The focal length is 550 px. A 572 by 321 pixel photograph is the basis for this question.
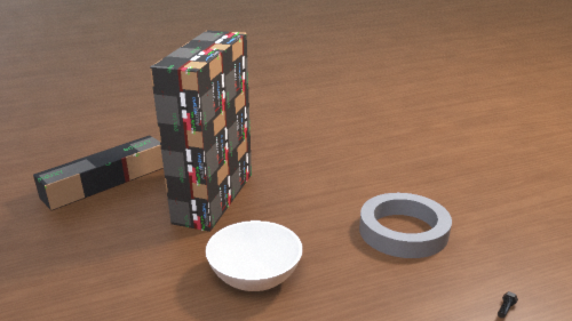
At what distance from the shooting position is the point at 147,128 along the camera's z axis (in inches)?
37.85

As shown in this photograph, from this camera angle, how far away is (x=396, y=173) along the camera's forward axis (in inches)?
32.19

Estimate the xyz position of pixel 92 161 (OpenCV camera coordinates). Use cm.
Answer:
(-27.7, 0.2, 76.5)

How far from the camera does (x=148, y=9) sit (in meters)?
1.77

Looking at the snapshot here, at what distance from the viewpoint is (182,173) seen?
65.3cm

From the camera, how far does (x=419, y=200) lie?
705 millimetres

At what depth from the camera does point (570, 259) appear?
63.8 cm

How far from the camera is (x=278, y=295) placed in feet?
1.90

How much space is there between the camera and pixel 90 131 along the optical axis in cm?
95.0

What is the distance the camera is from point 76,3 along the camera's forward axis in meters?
1.86
